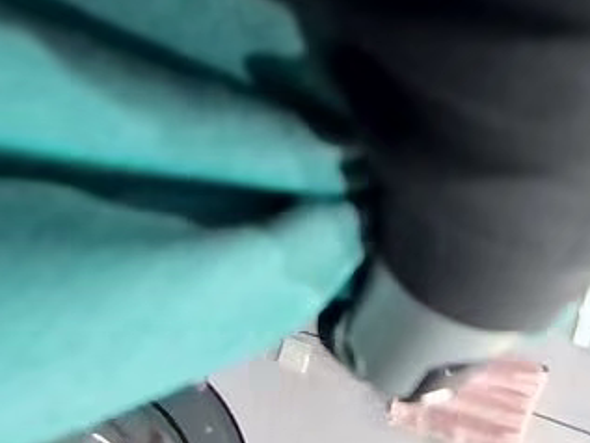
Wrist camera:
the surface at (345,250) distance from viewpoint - 8.4cm
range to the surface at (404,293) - 8.5cm
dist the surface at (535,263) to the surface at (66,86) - 6.1cm
